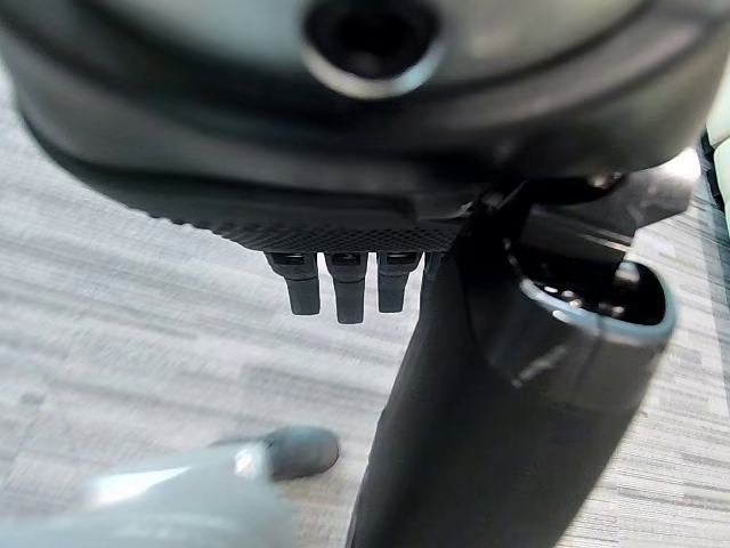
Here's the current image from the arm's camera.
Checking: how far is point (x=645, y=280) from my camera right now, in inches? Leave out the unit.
2.6

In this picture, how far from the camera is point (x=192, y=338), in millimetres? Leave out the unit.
539

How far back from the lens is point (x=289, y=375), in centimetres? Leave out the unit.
55.7

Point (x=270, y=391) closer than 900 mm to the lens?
Yes.

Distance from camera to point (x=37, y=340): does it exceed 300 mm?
Yes.

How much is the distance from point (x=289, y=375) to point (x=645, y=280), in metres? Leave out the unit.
0.549

